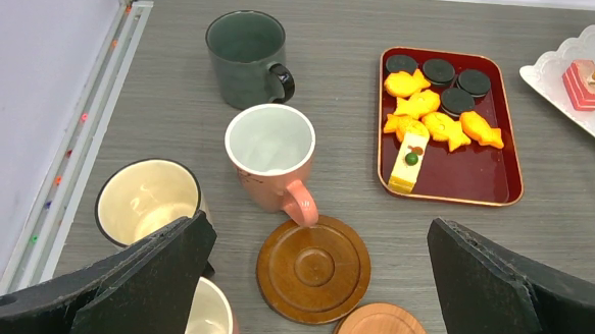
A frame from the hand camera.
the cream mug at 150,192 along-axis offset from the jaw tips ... 15.8 centimetres
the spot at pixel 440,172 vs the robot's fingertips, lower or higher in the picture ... higher
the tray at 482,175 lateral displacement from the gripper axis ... 19.0 centimetres to the right
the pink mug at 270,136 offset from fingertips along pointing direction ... 21.7 centimetres
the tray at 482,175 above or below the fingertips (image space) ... above
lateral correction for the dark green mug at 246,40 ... left
